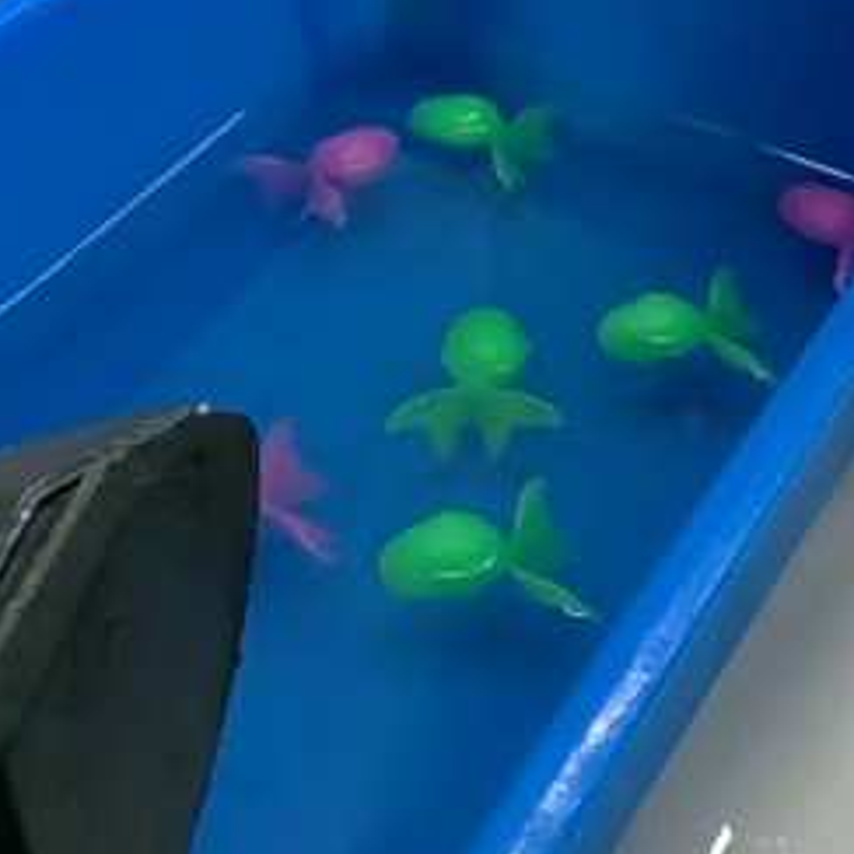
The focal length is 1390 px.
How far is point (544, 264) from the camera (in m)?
0.359
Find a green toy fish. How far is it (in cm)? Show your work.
Position in the image: (484, 351)
Endpoints: (387, 429), (523, 365)
Apparent size = √((523 - 387)² + (429 - 365)²) = 150 px
Real size ≈ 3.5 cm
Depth = focal length · real size / apparent size = 1390 · 3.5 / 150 = 32.4 cm
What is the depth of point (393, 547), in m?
0.280
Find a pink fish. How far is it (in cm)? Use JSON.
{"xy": [351, 159], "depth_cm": 36.2}
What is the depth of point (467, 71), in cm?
38.4
